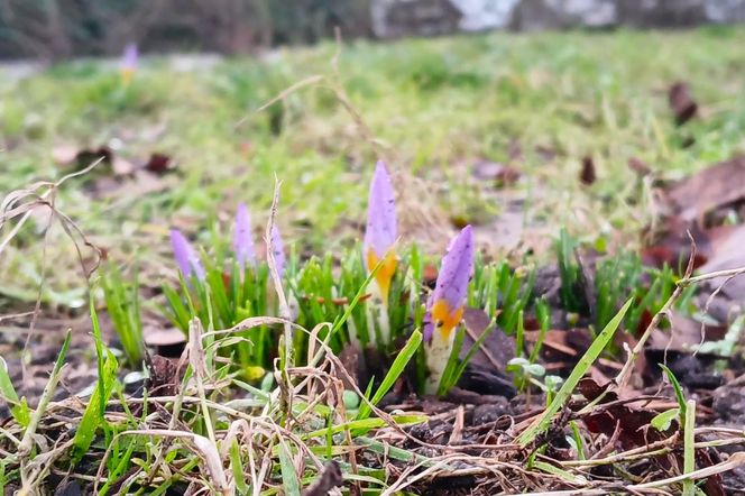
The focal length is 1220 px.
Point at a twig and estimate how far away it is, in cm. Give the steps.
Location: (655, 321)
Opposite edges: (618, 387), (695, 241)
Size in pixels = sqrt((695 - 618)^2 + (387 - 241)^2) = 165 px
Actual size ≈ 5.3 cm
Depth = focal length * actual size / size in pixels = 1220 * 5.3 / 165 = 39.2 cm
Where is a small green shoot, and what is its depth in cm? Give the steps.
Location: (573, 378)
Opposite edges: (524, 446), (632, 300)
Size in pixels = sqrt((632 - 524)^2 + (446 - 300)^2) = 182 px
Actual size ≈ 5.7 cm
Depth = focal length * actual size / size in pixels = 1220 * 5.7 / 182 = 38.2 cm
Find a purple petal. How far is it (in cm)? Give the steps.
Location: (452, 276)
Opposite edges: (429, 339), (470, 227)
Size in pixels = sqrt((470 - 429)^2 + (339 - 227)^2) = 119 px
Actual size ≈ 4.2 cm
Depth = focal length * actual size / size in pixels = 1220 * 4.2 / 119 = 43.1 cm
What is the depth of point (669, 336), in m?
0.506
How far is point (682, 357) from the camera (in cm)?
49.3
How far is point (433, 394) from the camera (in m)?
0.457
